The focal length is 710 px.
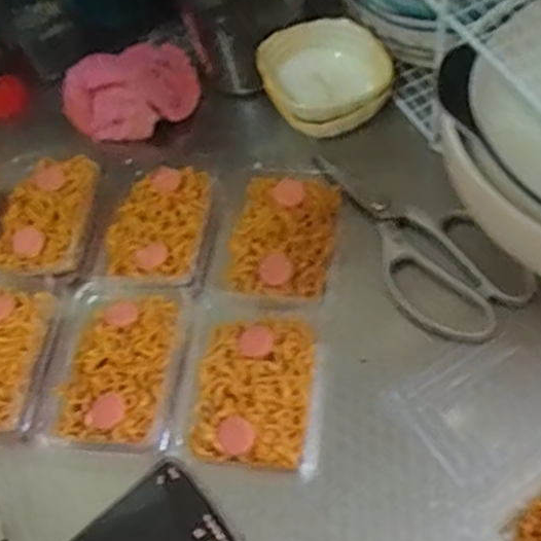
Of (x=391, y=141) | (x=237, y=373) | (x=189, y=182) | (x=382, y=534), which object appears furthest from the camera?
(x=391, y=141)

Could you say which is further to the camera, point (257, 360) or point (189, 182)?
point (189, 182)

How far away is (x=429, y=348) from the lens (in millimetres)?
461

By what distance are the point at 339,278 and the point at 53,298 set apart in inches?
7.96

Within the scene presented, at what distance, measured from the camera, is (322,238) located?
19.65 inches

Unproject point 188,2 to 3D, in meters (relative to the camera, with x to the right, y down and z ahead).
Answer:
(-0.062, -0.204, 0.534)

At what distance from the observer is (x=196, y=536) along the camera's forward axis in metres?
0.42

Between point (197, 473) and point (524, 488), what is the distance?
0.628ft

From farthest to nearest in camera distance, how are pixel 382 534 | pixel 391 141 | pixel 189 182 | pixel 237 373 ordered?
pixel 391 141 → pixel 189 182 → pixel 237 373 → pixel 382 534

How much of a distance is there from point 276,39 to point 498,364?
11.52 inches

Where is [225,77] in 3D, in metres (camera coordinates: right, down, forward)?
(-0.037, -0.160, 0.583)

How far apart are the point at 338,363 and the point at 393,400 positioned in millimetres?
41

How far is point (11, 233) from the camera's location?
541mm

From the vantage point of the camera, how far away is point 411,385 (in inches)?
17.81

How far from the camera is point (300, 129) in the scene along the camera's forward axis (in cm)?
54.3

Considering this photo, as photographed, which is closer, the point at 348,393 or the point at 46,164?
the point at 348,393

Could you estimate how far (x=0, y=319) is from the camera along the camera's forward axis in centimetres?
49.4

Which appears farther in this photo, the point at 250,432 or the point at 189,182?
the point at 189,182

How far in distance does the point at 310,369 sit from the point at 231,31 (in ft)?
0.90

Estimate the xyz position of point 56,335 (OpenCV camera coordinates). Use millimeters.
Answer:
(-145, 44, 486)

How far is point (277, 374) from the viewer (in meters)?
0.45

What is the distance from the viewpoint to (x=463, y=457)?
0.43 meters

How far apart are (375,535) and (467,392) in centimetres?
10.3
